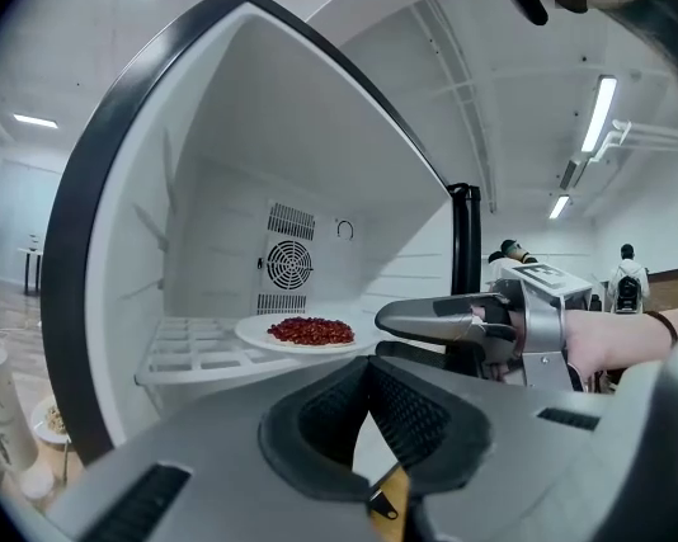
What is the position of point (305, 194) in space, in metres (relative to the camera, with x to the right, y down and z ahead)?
(-0.061, -0.134, 0.325)

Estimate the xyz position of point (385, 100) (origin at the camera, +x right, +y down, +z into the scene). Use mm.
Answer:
(42, -172, 150)

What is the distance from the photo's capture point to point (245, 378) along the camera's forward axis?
110mm

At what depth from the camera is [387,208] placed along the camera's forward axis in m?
0.36

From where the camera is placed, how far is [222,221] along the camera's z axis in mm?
246

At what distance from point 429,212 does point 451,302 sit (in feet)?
0.78

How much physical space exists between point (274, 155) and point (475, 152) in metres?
3.23

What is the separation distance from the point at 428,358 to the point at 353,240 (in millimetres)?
303

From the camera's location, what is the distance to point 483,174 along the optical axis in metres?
2.52

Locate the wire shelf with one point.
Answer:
[196,347]

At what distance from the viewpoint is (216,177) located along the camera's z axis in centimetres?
23.3

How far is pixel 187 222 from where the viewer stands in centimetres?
21.5

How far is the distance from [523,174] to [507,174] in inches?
12.07

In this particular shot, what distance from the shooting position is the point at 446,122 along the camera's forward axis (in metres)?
1.78

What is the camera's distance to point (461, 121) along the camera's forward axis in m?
1.69

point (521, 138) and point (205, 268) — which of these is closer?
point (205, 268)

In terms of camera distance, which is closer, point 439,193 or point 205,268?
point 205,268
